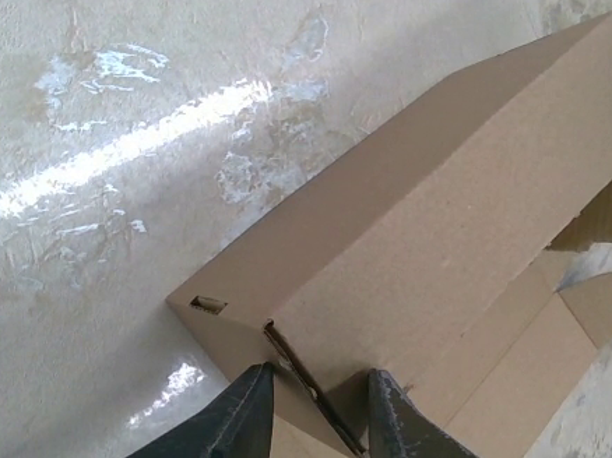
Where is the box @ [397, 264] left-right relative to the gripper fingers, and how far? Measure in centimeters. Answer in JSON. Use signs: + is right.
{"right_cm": 2.2}
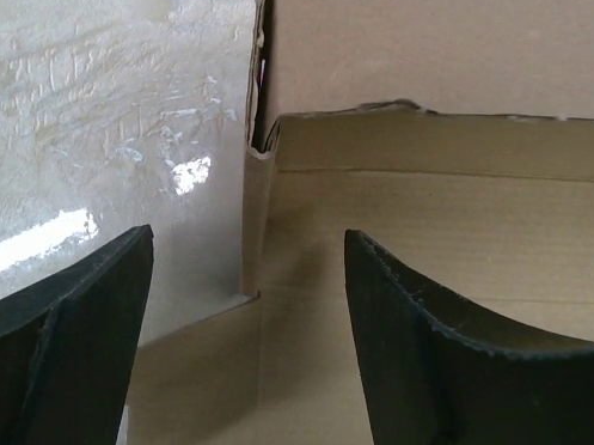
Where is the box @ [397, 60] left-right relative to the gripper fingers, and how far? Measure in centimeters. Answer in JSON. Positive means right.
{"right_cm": 3.4}
